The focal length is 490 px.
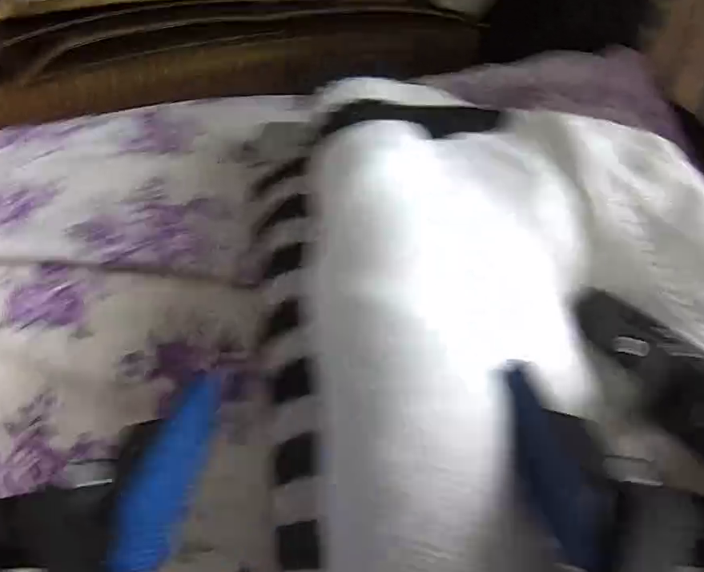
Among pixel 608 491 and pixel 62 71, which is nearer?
pixel 608 491

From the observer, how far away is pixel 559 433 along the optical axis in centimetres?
8.6

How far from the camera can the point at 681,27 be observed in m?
0.326

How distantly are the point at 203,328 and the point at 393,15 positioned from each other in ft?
1.336

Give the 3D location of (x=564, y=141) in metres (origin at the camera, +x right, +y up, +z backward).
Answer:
(0.086, 0.058, -0.181)

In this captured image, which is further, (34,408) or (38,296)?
(38,296)

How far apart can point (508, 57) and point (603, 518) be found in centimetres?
62.2

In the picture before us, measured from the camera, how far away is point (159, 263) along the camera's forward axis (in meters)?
0.215

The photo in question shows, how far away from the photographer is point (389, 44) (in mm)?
472

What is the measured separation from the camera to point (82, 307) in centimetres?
19.5

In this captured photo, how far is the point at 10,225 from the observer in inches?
7.99

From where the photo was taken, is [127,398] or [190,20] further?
[190,20]

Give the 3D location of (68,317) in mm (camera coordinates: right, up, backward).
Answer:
(-124, -15, -190)

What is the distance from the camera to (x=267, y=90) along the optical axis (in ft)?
1.418

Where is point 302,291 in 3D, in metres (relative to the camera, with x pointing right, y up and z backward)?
(-0.018, -0.002, -0.179)

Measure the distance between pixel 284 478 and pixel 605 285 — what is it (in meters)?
0.123

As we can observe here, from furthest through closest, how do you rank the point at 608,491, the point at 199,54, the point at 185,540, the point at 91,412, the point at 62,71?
the point at 199,54, the point at 62,71, the point at 91,412, the point at 185,540, the point at 608,491

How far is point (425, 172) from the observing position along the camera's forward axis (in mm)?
158

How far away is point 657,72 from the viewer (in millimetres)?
365

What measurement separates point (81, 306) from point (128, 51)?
27.1 centimetres

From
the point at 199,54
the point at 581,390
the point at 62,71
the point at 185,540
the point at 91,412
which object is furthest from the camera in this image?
the point at 199,54

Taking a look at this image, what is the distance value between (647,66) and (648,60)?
0.020 m

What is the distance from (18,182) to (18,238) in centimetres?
4.6
